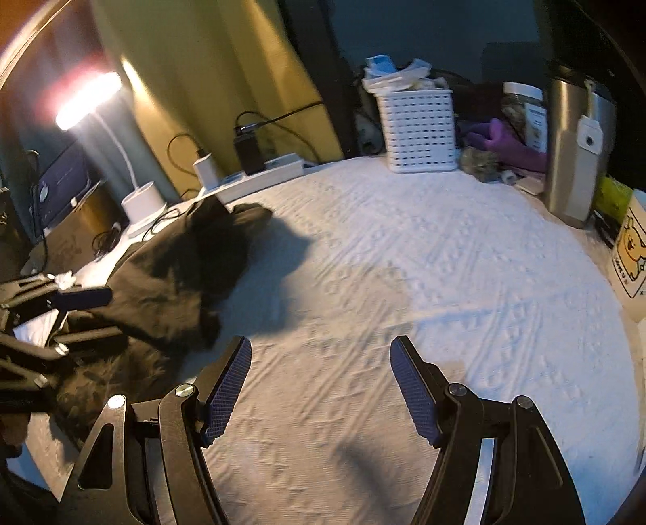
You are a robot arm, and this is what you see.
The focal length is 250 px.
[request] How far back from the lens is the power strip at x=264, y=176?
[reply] 37.3cm
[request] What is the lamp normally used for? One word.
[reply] Lighting
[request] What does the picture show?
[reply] Black gripper jaws reach over a table covered in a white textured cloth, with a lit lamp, dark crumpled fabric, a power strip, a white basket and a metal tumbler around the edges.
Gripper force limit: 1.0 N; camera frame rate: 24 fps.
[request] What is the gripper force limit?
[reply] The gripper force limit is 1.0 N.
